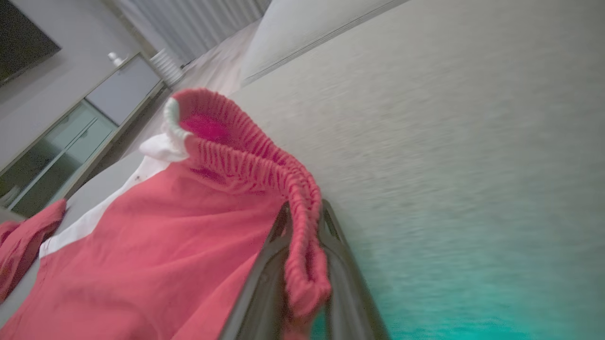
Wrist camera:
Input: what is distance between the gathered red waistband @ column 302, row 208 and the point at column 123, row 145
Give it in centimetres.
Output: 274.2 centimetres
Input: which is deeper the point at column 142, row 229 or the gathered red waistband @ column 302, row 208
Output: the point at column 142, row 229
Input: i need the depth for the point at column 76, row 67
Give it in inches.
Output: 83.0 inches
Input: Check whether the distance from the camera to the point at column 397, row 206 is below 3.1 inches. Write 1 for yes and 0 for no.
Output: 0
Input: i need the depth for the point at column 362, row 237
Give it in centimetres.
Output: 9.7 centimetres
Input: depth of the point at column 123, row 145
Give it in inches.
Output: 86.1 inches
